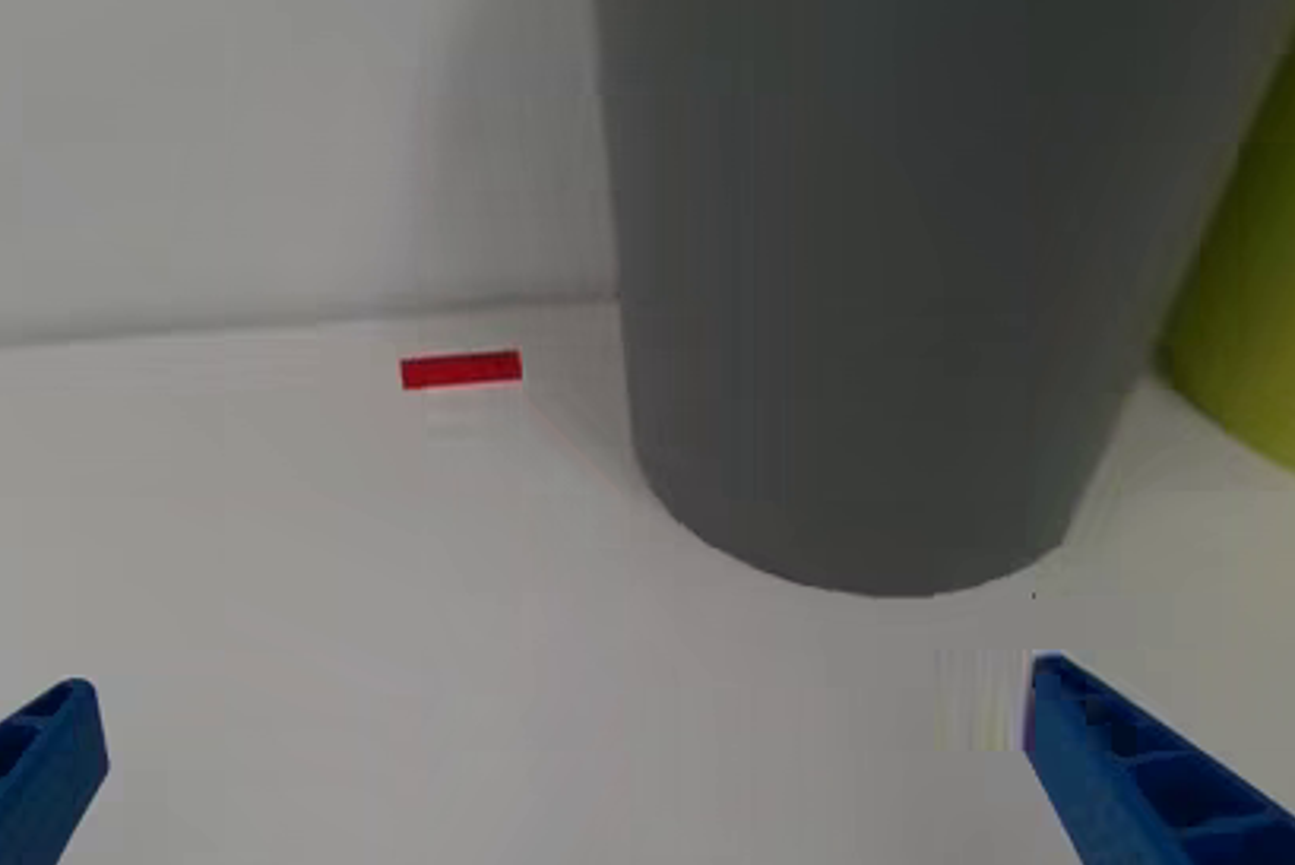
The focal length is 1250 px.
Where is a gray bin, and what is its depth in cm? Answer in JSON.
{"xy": [913, 191], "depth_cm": 29.0}
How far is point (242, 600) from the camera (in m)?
0.382
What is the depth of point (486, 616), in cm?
37.6
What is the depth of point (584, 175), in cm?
48.3
